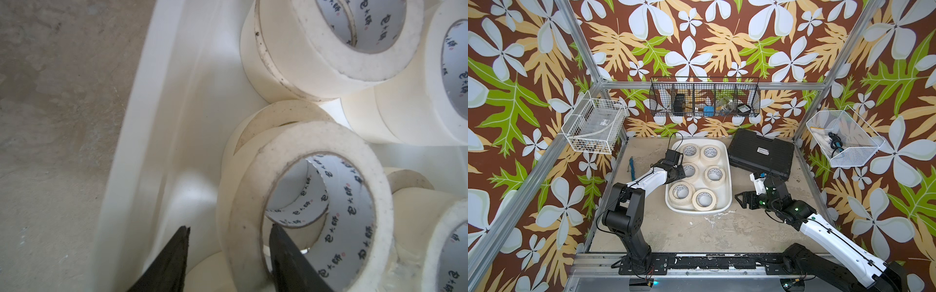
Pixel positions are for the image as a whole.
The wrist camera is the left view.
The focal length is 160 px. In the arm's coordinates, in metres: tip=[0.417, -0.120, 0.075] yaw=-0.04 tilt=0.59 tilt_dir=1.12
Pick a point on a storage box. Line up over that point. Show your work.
Storage box: at (141, 113)
Going straight down, the gripper lands at: (232, 236)
Offset right in the picture ≈ -0.041 m
Offset up in the picture ≈ 0.057 m
Picture right, in the arm's axes = (cos(yaw), sin(yaw)) = (cos(-0.04), sin(-0.04)) = (0.999, -0.040)
Picture up, in the arm's axes = (-sin(yaw), cos(yaw)) = (0.040, 0.999)
Move = offset right × picture right + offset up × picture up = -0.041 × (0.999, -0.040) + 0.057 × (0.040, 0.999) = (-0.039, 0.059) m
New position = tip + move = (0.417, -0.120) + (-0.039, 0.059) = (0.378, -0.061) m
Distance to move = √((-0.039)² + 0.059²) = 0.071 m
Lined up before moving (within 0.02 m)? 0.071 ≥ 0.02, so no
